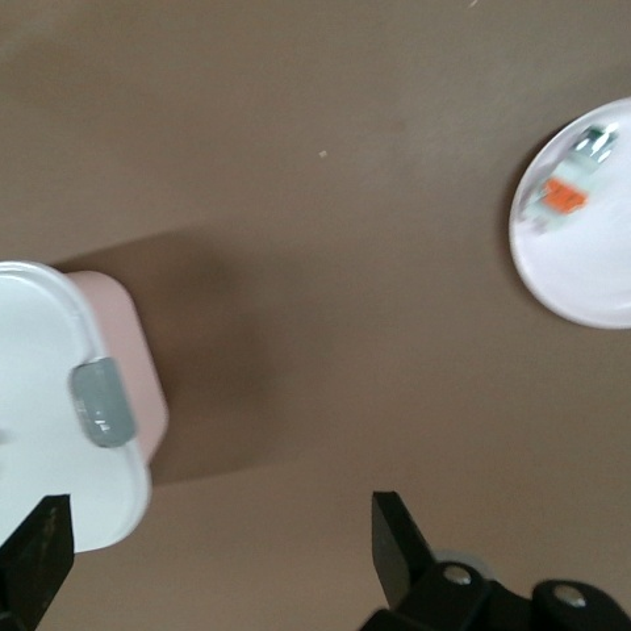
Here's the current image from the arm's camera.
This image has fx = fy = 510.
[INFO] Fingers up or down in cam image for the white plate at (598, 270): Up
[INFO] the white plate at (598, 270) left-right offset relative to the gripper: 31 cm to the right
[INFO] forward distance from the fingertips along the gripper's pointing direction to the white plate at (598, 270): 28 cm
